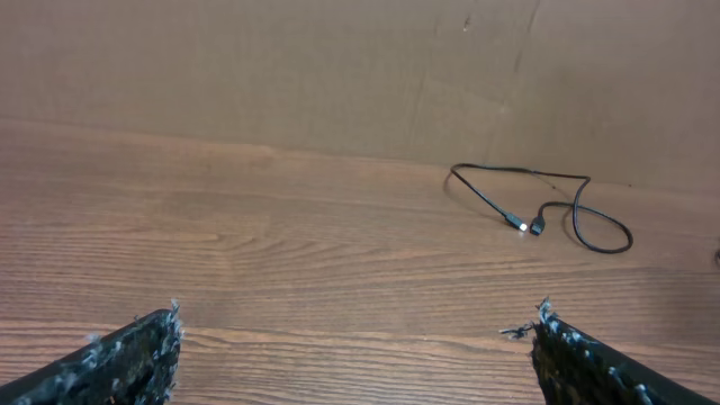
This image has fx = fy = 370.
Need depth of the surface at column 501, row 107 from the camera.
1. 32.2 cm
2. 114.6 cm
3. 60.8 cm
3. 60.8 cm
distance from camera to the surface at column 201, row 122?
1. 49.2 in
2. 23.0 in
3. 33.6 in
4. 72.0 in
2. 23.0 in
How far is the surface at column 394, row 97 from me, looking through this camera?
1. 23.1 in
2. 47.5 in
1. 23.1 in
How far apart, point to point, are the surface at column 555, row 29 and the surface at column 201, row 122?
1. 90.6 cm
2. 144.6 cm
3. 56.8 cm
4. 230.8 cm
3. 56.8 cm
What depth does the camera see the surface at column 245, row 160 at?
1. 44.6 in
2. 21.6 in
2. 21.6 in
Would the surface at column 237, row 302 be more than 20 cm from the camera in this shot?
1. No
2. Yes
2. Yes
